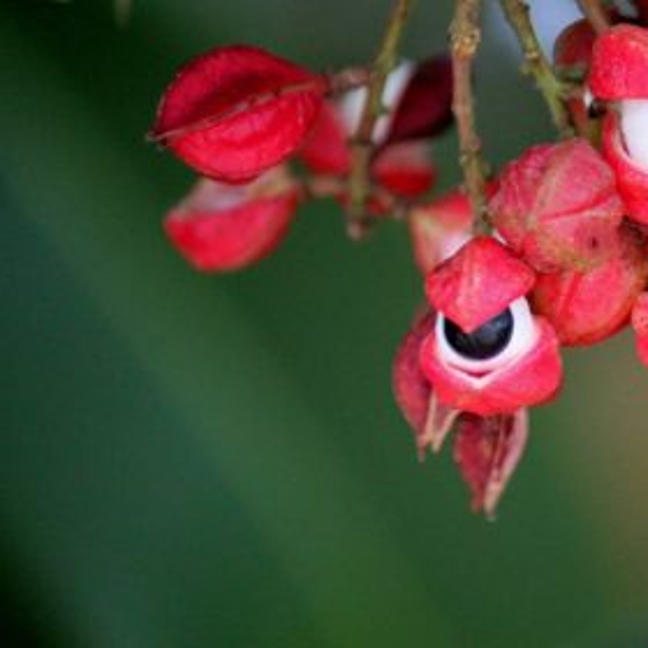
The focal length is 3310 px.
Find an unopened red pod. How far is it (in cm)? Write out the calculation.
Position in the image: (237, 112)
Endpoints: (151, 133), (325, 89)
Span in pixels = √((325 - 151)² + (133 - 89)²) = 179 px
Actual span ≈ 2.7 cm
Depth = focal length × actual span / span in pixels = 3310 × 2.7 / 179 = 49.9 cm
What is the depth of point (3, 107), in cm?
65.6
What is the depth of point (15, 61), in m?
0.658
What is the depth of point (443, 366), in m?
0.490
